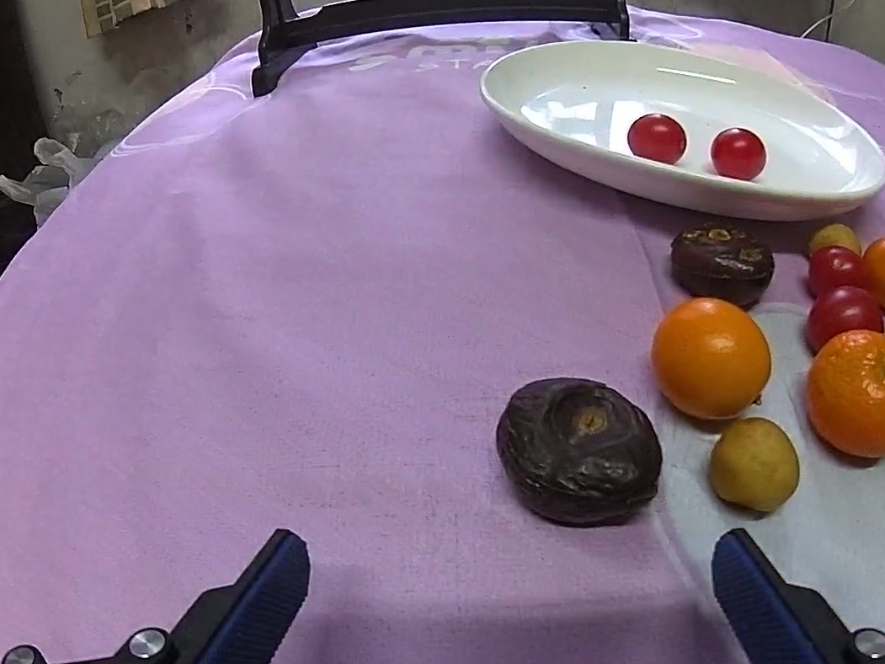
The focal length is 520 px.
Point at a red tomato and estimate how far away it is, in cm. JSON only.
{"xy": [846, 309], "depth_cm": 16.3}
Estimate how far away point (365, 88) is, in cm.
34.0
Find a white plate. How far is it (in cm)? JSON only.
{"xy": [570, 100], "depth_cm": 31.2}
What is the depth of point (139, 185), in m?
0.272
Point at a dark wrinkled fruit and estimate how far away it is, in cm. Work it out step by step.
Location: (580, 453)
Opposite edges: (498, 451), (660, 451)
Span in the image = 660 − 498 = 162 px
True span ≈ 4.4 cm
Distance from the camera = focal length × true span / span in the image = 520 × 4.4 / 162 = 14.1 cm
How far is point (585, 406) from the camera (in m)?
0.142
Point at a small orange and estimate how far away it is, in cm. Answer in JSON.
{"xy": [711, 355], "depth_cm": 14.3}
